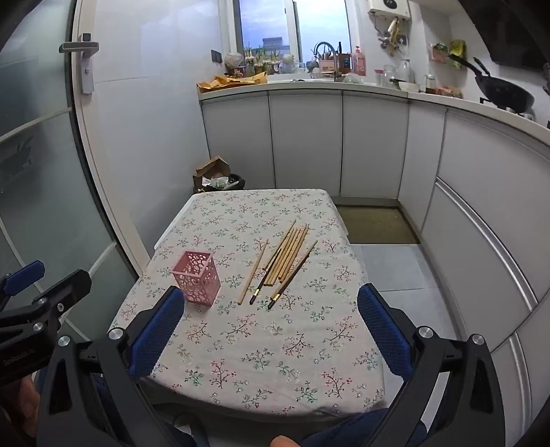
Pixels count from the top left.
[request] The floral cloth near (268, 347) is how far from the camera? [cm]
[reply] 36.3cm.
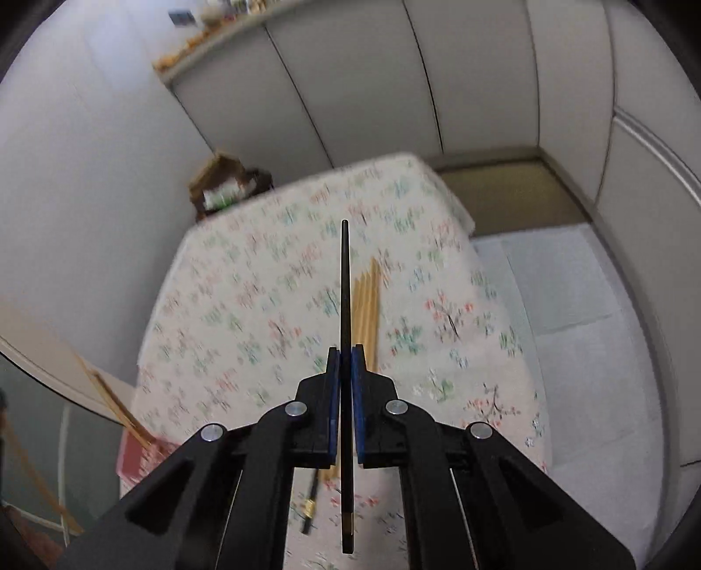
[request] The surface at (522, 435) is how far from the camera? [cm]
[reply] 17.4cm.
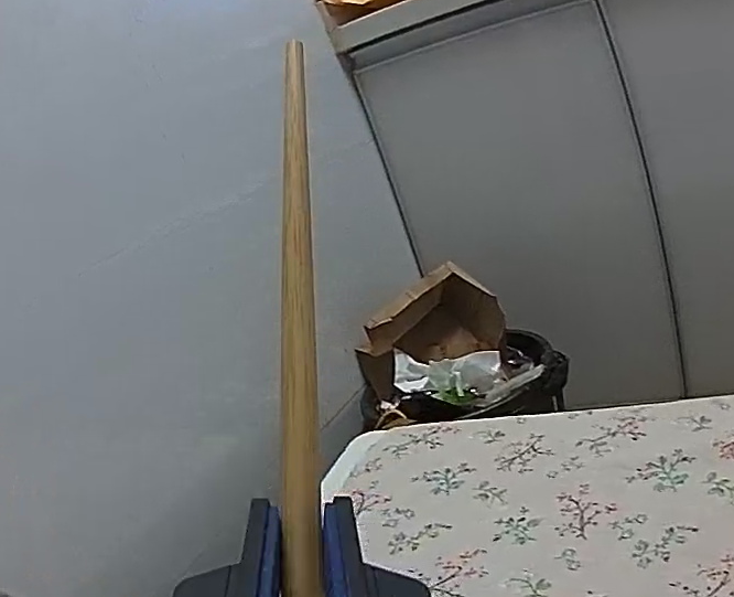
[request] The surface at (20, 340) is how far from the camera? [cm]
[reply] 52.4cm.
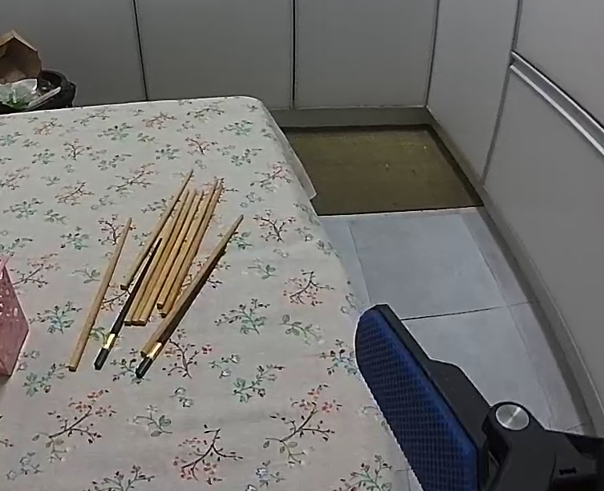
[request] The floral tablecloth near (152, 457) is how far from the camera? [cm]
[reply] 38.3cm.
